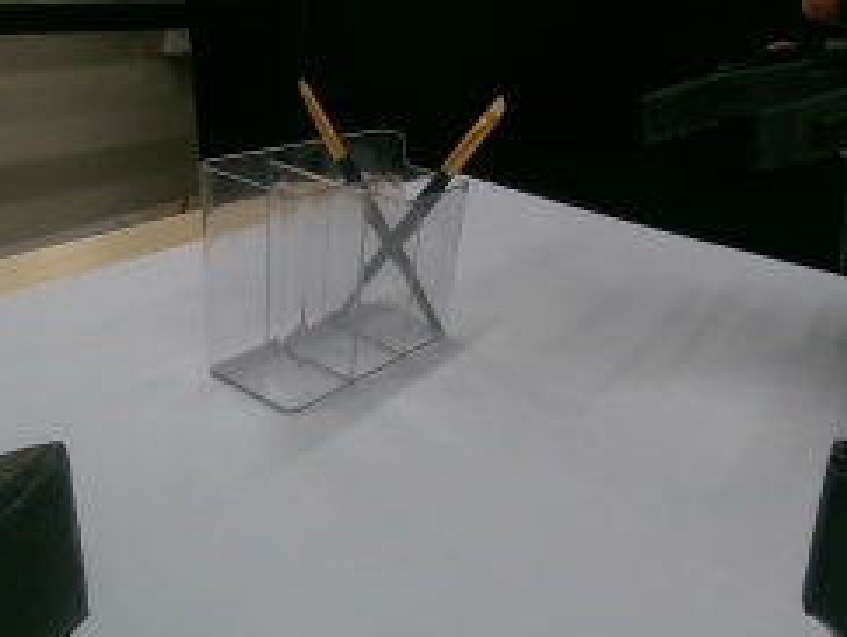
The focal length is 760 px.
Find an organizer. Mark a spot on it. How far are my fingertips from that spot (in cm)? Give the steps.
Where the fingertips would meet: pixel (432, 470), depth ≈ 11.4 cm
Organizer: pixel (327, 250), depth ≈ 31.3 cm
Forward = object depth - fingertip depth = 31.3 - 11.4 = 19.9 cm
Right of the fingertips ≈ -2.6 cm
Down from the fingertips ≈ -7.8 cm
Total distance = √(forward² + right² + down²) = √(19.9² + (-2.6)² + (-7.8)²) = 21.5 cm
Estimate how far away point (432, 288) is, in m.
0.390
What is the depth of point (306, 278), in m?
0.311
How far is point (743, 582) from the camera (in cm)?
27.3
